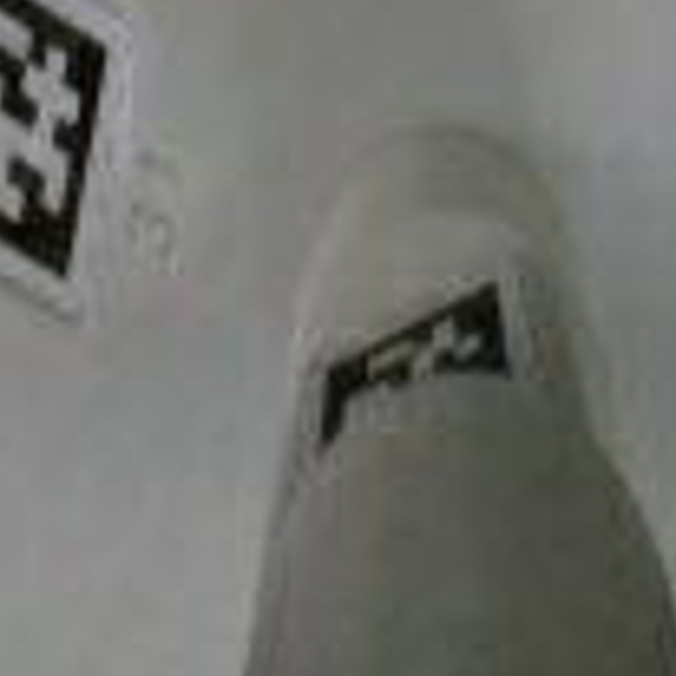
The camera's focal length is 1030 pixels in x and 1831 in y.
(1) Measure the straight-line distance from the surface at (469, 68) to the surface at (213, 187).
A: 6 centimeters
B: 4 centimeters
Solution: B
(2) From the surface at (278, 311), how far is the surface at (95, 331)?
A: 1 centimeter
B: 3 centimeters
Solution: B
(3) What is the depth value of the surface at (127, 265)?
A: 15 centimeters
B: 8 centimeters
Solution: A
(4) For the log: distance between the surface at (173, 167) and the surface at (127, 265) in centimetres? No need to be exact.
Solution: 1 centimeter
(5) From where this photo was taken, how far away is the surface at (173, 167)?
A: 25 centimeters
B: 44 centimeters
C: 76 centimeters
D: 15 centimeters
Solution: D
